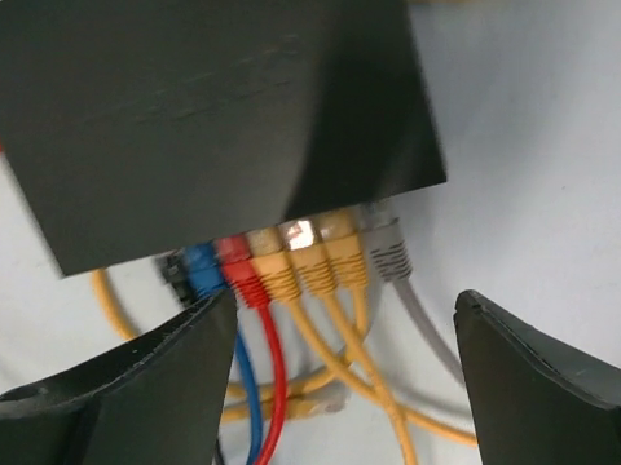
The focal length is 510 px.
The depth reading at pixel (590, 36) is 16.2 cm.
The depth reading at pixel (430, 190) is 19.3 cm.
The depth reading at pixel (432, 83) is 18.0 cm.
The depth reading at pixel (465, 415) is 22.3 cm.
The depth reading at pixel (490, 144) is 18.1 cm.
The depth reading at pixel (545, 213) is 18.5 cm.
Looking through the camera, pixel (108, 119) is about 18.9 cm away.
